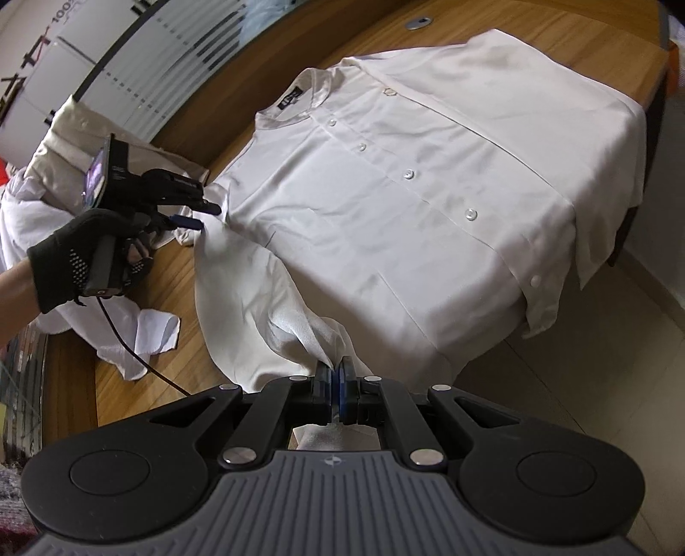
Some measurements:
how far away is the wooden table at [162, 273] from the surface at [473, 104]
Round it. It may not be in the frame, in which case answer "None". ~21 inches
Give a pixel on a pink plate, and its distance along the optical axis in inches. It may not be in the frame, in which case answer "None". None
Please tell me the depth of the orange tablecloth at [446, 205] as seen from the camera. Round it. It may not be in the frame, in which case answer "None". None
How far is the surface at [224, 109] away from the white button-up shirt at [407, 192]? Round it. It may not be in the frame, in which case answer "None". Estimated: 17 inches.
